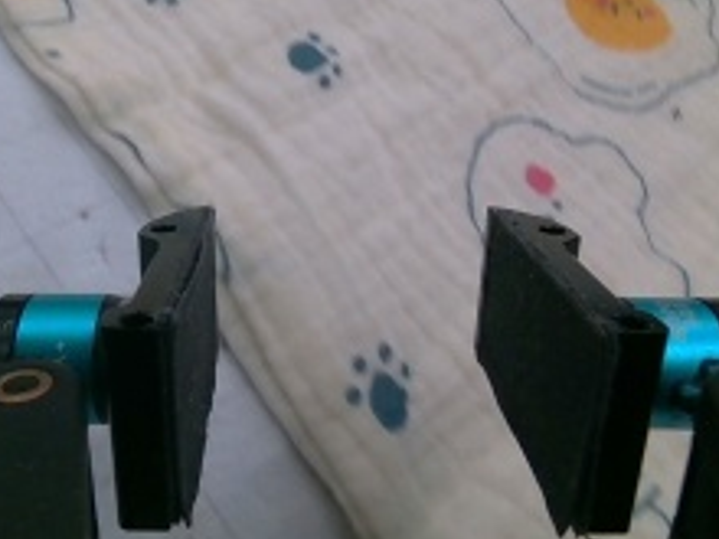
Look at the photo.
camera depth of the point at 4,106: 147 mm
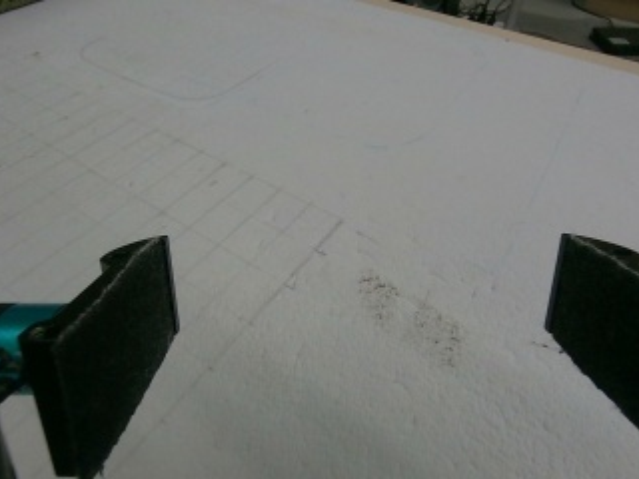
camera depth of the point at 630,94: 307 mm
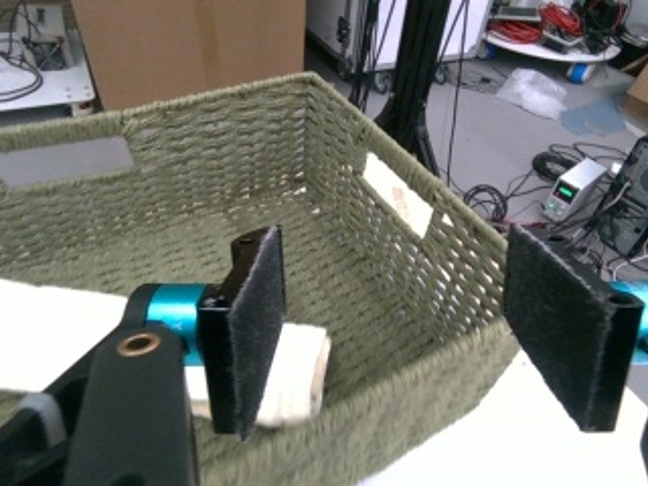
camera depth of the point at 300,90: 358 mm
